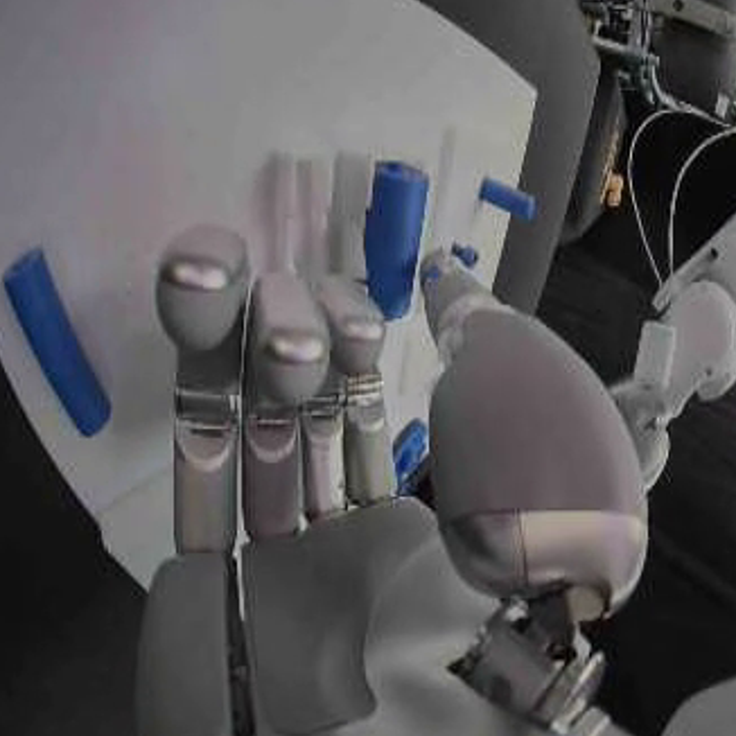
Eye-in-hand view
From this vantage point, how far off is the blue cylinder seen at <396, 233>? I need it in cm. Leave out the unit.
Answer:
12.9
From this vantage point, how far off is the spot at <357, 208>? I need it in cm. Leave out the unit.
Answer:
13.9
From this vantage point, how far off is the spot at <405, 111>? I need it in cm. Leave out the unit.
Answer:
12.9
